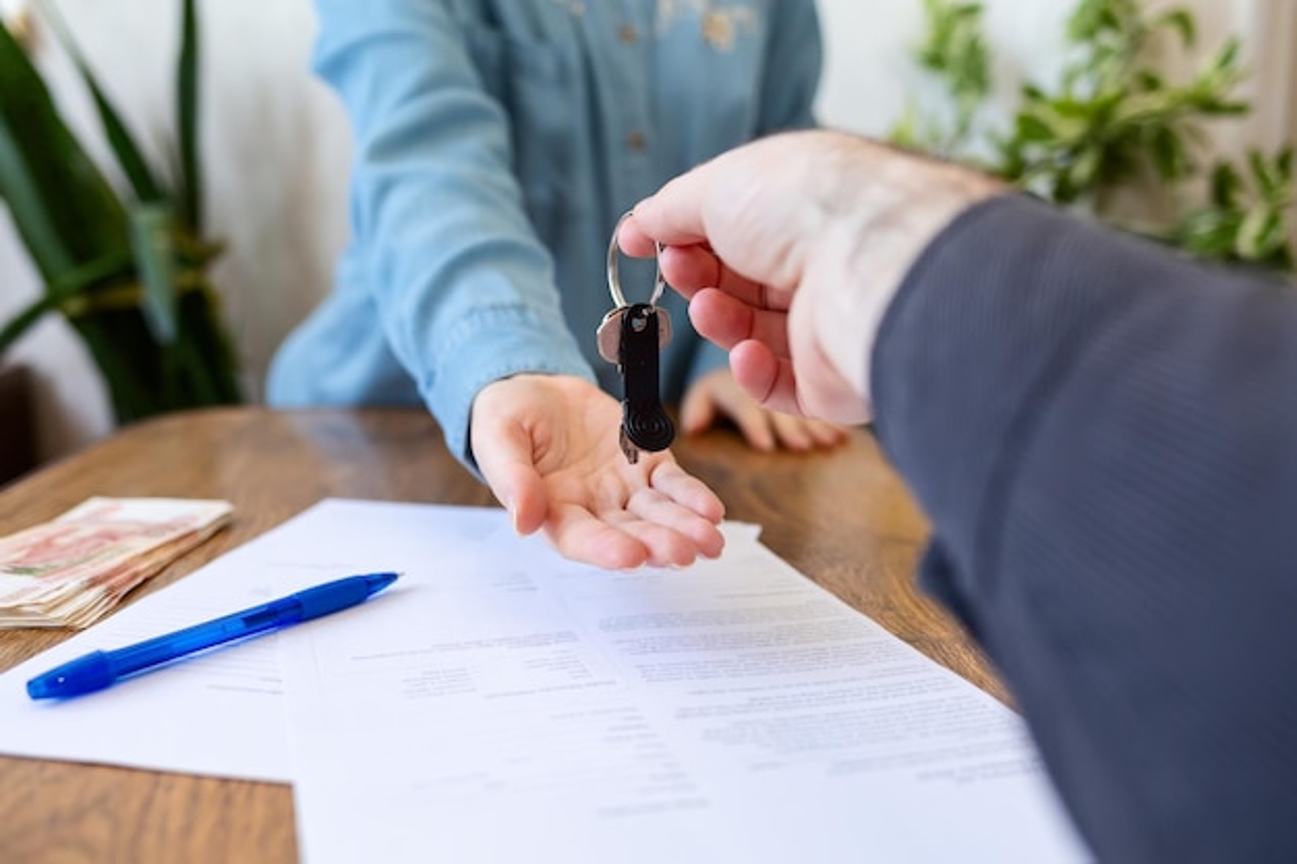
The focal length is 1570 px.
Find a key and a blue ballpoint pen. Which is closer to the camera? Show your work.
Key: at (643, 380), depth ≈ 60.5 cm
Blue ballpoint pen: at (202, 637), depth ≈ 54.1 cm
Compare the depths: 54.1 < 60.5
Closer to the camera: blue ballpoint pen
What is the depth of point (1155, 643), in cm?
37.5
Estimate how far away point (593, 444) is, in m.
0.655
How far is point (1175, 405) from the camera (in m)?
0.380
